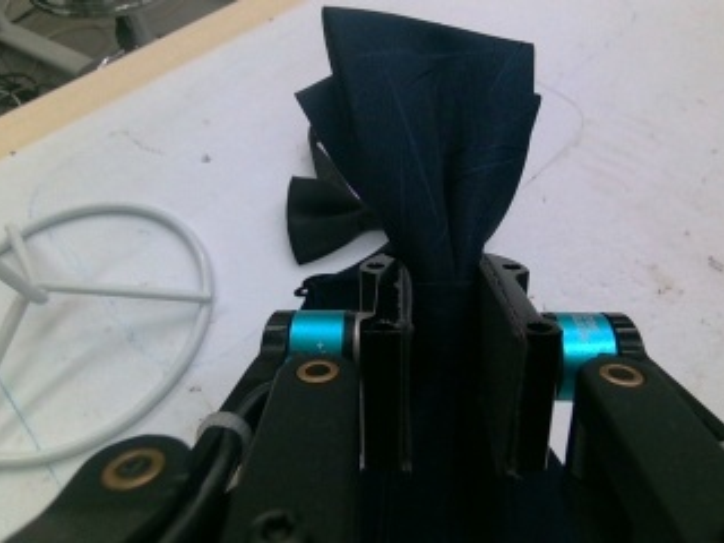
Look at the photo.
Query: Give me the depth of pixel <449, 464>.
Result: It's roughly 0.087 m from the lens.
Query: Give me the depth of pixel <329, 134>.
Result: It's roughly 0.080 m from the lens.
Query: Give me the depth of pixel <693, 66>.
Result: It's roughly 0.316 m from the lens.
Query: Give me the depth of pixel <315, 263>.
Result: It's roughly 0.253 m from the lens.
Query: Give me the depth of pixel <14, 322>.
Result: It's roughly 0.234 m from the lens.
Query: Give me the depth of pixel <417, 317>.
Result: It's roughly 0.083 m from the lens.
